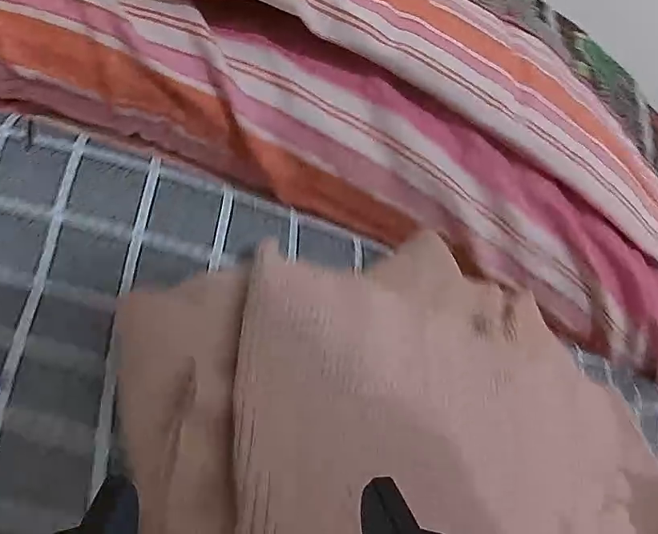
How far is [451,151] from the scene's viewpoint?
31.2 cm

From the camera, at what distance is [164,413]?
15.6 cm

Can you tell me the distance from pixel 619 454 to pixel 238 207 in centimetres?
31.9

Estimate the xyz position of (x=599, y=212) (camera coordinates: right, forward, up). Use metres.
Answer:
(0.211, 0.344, 0.051)

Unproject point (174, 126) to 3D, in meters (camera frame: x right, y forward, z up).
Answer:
(-0.089, 0.281, 0.088)

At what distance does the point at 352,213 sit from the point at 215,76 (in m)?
0.122

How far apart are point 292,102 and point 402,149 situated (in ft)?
0.241

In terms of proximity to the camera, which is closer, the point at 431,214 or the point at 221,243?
the point at 221,243

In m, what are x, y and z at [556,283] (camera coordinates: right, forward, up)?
(0.181, 0.363, -0.005)

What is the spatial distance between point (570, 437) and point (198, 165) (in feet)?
0.956

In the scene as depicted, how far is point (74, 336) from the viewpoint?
0.629 ft

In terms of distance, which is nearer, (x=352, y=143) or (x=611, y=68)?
(x=352, y=143)

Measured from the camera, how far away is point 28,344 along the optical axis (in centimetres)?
17.5

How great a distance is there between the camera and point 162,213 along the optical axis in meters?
0.238

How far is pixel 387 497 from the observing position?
0.107m

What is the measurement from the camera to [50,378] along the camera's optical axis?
0.555 ft

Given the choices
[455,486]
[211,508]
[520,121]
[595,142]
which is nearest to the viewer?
[211,508]

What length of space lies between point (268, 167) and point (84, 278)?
13.2 cm

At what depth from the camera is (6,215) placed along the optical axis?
0.662 feet

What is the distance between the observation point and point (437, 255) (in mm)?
292

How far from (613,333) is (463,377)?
0.227 metres

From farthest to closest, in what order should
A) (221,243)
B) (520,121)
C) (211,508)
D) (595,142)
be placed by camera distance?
(595,142) > (520,121) > (221,243) > (211,508)

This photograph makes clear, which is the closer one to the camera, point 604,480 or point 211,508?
point 211,508
